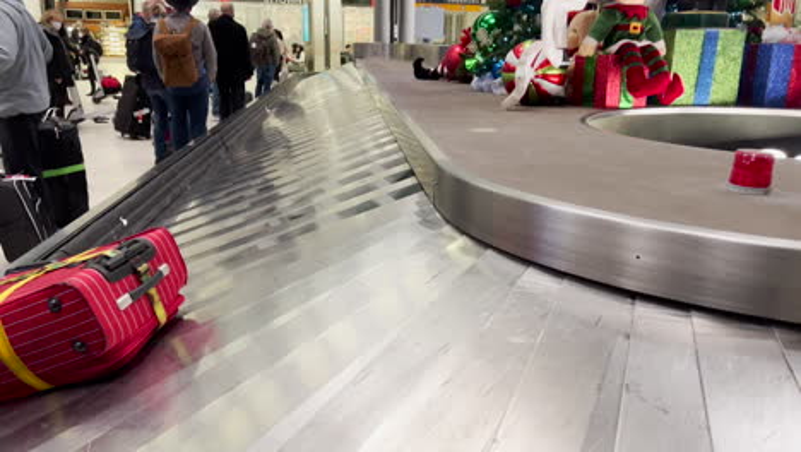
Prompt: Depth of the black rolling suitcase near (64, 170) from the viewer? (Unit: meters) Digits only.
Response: 4.655

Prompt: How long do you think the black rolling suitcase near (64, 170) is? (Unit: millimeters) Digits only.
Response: 617

